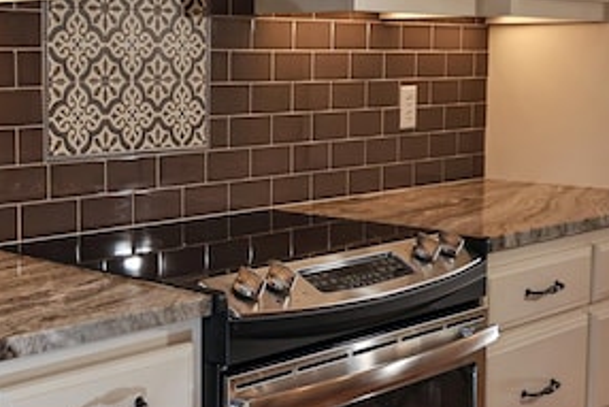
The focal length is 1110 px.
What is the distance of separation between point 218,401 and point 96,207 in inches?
28.6

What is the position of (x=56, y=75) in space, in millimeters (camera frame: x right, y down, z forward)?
(-502, -260, 2221)

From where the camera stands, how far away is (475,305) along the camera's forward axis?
2.32 m

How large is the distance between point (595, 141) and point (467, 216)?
74 cm

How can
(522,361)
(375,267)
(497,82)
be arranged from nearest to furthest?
(375,267) < (522,361) < (497,82)

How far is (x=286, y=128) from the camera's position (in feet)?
9.17

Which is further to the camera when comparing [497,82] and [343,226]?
[497,82]

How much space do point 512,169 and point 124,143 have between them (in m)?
1.46

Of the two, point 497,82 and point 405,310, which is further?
point 497,82

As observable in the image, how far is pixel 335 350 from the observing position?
76.1 inches

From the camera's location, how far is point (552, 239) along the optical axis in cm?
258

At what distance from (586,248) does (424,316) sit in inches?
28.3

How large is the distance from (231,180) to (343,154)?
1.42ft

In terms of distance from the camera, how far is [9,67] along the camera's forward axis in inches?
84.0

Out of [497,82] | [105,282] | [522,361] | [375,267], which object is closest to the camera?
[105,282]

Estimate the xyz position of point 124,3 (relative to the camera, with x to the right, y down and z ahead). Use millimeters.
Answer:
(-381, -426, 2341)

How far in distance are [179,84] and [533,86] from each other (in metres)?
1.29

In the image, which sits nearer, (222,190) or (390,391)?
(390,391)

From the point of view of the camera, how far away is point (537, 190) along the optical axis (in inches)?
126

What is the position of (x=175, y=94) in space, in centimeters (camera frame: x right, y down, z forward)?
(-29, -24, 249)

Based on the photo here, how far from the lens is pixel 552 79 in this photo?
10.9 ft

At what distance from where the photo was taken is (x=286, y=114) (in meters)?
2.79

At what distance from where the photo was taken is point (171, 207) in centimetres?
251
